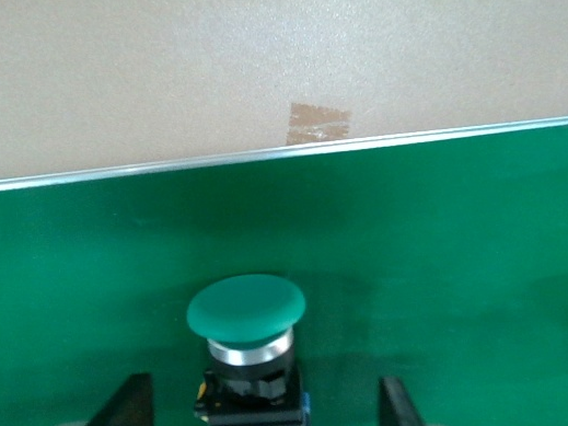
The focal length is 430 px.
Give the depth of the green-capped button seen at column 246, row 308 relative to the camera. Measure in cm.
14.3cm
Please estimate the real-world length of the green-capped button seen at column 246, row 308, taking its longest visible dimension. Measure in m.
0.040m
